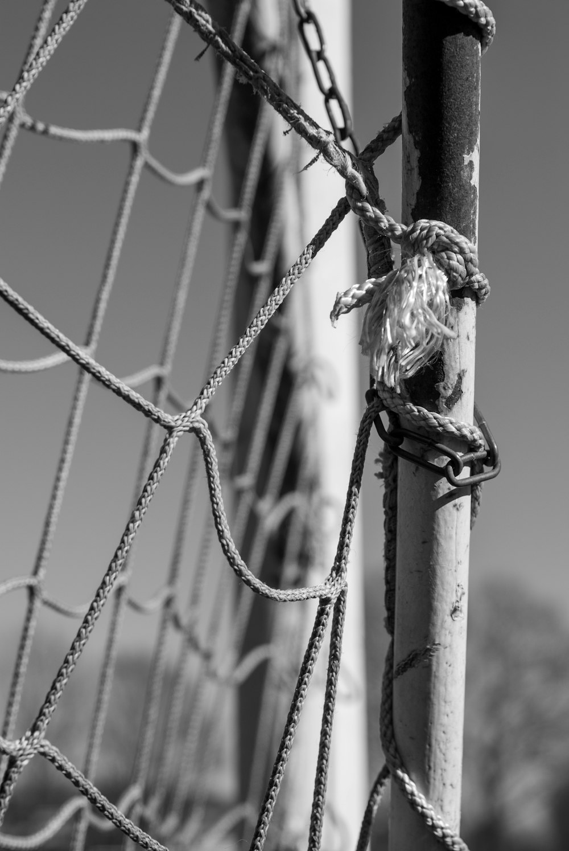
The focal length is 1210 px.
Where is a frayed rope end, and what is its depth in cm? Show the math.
Location: (405, 319)
Edges: (385, 384), (428, 253)
Size in the image = sqrt((428 - 385)^2 + (384 - 253)^2) = 138 px
Real size: about 5.5 cm
Depth = focal length * real size / size in the image = 1210 * 5.5 / 138 = 48.2 cm
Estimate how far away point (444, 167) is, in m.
0.486
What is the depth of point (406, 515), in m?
0.502
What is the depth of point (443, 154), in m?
0.485
